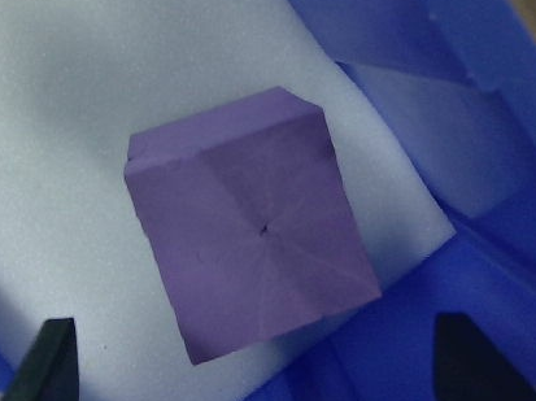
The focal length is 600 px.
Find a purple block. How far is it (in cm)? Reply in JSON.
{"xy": [253, 221], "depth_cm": 17.0}
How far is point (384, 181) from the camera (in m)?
0.231
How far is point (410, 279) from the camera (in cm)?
23.5
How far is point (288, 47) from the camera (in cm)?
22.3
